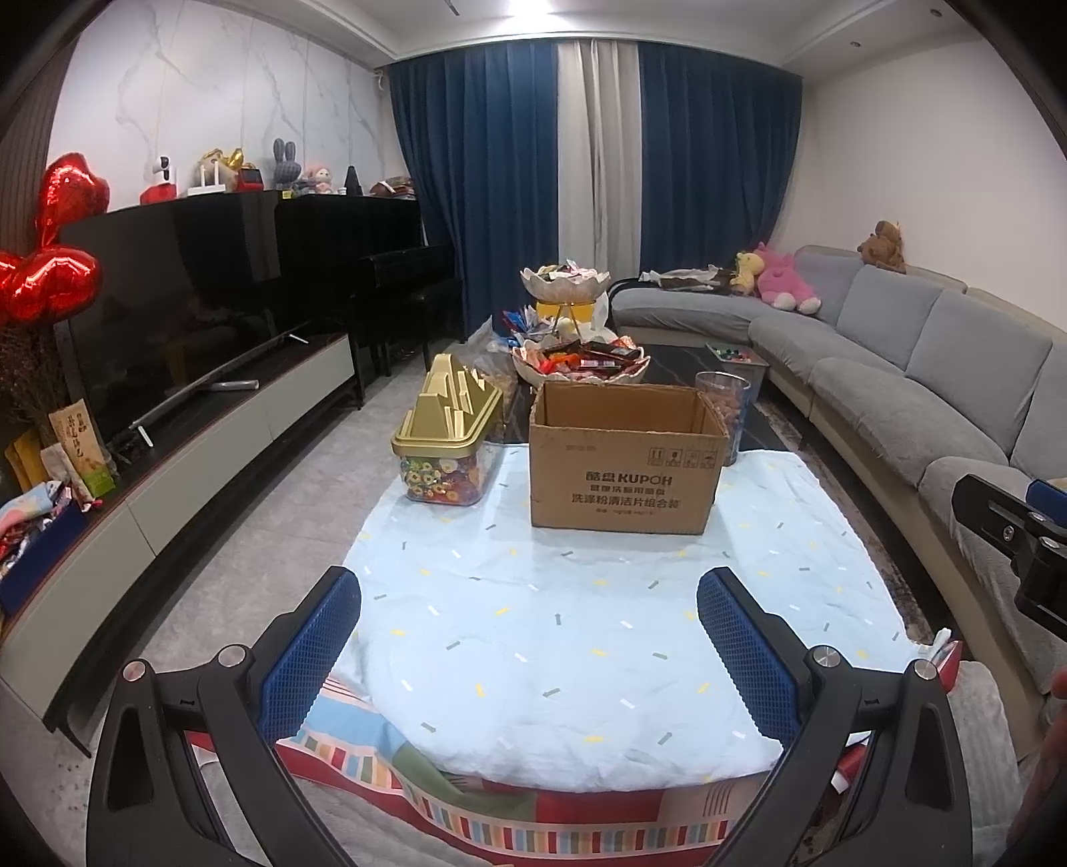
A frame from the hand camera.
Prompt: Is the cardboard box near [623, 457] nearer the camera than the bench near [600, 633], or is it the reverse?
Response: The bench

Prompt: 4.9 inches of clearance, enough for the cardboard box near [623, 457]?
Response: No

